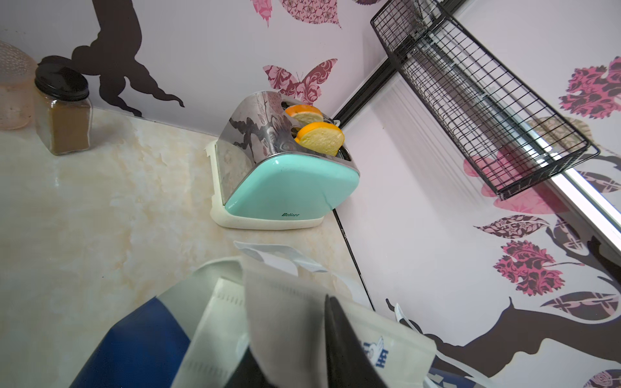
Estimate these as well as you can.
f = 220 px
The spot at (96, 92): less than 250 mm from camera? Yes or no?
no

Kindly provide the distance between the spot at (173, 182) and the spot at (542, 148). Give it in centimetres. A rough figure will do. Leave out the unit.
62

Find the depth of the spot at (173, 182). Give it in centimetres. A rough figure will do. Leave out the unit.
38

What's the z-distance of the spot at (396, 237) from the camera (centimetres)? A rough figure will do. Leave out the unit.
54

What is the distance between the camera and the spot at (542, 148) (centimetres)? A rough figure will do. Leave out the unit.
35

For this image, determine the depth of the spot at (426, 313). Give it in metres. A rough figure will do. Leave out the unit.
0.49

